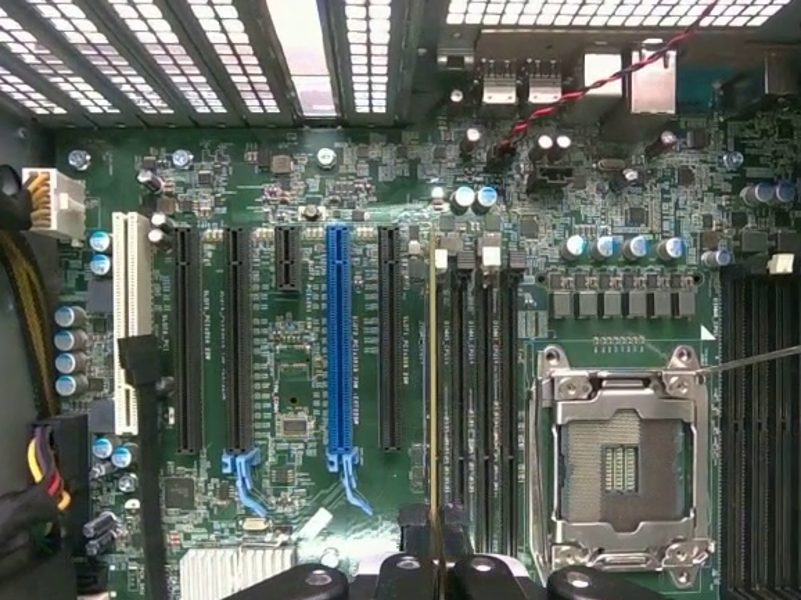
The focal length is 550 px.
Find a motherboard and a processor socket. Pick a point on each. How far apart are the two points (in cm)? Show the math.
Motherboard: pixel (398, 319), depth ≈ 22.3 cm
Processor socket: pixel (625, 488), depth ≈ 22.7 cm
Difference in the image plane ≈ 11.8 cm
Depth difference = 22.7 - 22.3 = 0.4 cm
Total distance = √(difference in the image plane² + depth difference²) = √(11.8² + 0.4²) = 11.8 cm
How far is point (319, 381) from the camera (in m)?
0.23
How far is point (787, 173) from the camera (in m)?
0.23
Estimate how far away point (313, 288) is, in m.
0.23
